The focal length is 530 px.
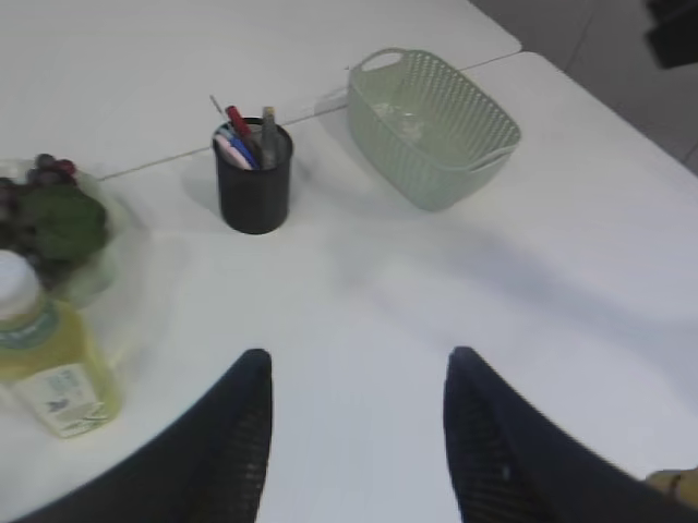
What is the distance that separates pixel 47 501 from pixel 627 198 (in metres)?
0.759

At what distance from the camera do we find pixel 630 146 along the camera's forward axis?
0.834 meters

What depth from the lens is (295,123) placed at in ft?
2.458

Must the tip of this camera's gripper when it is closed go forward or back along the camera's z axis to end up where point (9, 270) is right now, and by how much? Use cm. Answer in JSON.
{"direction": "forward", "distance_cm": 20.1}

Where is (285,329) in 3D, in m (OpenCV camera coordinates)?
(-0.066, 0.088, 0.551)

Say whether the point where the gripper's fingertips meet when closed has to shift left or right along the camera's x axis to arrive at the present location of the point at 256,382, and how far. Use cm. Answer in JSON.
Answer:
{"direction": "left", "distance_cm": 2.0}

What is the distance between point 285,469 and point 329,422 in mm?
57

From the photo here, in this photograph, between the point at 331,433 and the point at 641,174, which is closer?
the point at 331,433

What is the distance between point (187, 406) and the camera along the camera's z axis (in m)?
0.491

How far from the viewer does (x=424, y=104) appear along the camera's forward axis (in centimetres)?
78.1

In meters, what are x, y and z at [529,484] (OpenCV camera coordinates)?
(0.023, 0.031, 0.070)

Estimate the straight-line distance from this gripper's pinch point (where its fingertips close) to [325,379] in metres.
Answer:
0.417

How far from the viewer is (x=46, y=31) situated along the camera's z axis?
783 millimetres

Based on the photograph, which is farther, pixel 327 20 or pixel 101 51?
pixel 327 20

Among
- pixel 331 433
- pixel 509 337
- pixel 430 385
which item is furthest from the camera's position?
pixel 509 337

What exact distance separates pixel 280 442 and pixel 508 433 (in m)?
0.435

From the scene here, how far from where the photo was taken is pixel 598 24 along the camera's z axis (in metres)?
1.399

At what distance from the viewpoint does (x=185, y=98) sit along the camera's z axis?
2.441 ft

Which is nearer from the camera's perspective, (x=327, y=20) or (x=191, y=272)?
(x=191, y=272)

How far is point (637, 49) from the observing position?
4.369 ft

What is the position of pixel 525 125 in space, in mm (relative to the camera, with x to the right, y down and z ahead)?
(269, -181, 826)

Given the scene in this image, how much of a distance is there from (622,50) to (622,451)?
1.165 meters

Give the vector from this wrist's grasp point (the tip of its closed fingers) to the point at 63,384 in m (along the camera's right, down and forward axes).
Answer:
(-0.206, 0.069, 0.266)

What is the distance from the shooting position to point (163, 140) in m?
0.688

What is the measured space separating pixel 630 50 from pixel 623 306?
976 mm

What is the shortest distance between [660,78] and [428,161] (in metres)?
1.011

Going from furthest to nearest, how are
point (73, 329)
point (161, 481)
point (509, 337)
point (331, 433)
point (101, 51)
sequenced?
point (101, 51), point (509, 337), point (331, 433), point (73, 329), point (161, 481)
